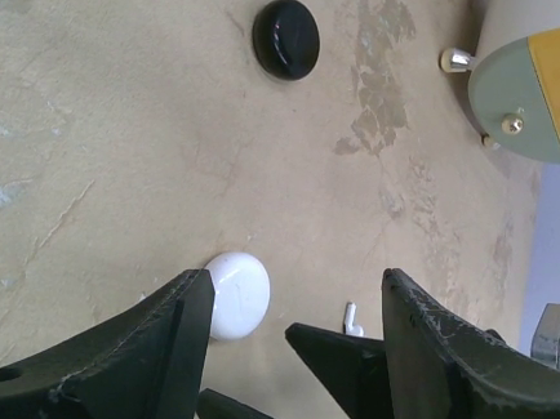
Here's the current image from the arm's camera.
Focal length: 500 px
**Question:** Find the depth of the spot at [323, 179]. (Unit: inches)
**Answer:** 14.3

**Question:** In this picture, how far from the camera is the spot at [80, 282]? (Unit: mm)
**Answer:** 232

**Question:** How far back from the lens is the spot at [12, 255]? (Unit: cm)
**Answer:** 21.0

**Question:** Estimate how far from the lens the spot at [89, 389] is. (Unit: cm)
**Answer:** 7.1

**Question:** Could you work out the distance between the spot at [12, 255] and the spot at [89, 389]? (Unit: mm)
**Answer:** 161

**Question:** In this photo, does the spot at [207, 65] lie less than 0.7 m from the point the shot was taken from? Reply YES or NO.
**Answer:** YES

